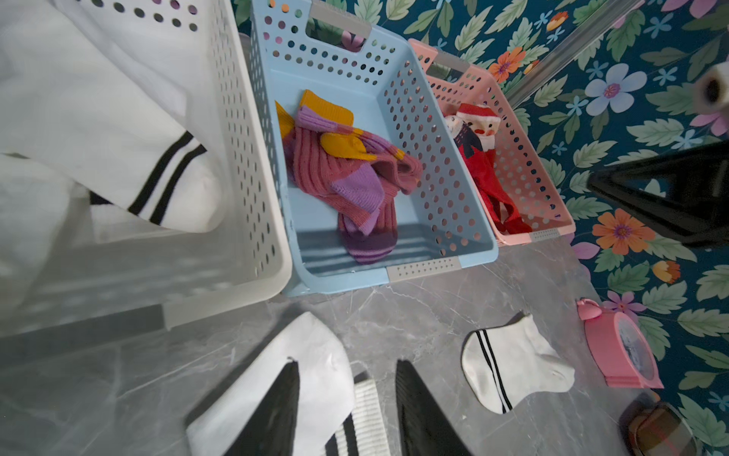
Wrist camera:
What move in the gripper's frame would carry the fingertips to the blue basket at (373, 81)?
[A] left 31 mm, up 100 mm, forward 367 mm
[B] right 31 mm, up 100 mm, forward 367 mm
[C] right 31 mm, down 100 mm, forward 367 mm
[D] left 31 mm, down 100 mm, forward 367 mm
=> [B]
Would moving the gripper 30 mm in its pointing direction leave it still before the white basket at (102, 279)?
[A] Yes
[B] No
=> [A]
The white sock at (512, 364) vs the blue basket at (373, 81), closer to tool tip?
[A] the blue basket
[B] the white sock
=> [B]
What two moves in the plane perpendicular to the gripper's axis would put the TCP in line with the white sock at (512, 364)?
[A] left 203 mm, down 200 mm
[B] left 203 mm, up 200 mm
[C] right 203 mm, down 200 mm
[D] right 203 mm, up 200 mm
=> [C]
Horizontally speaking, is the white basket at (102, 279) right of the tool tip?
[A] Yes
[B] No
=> [B]
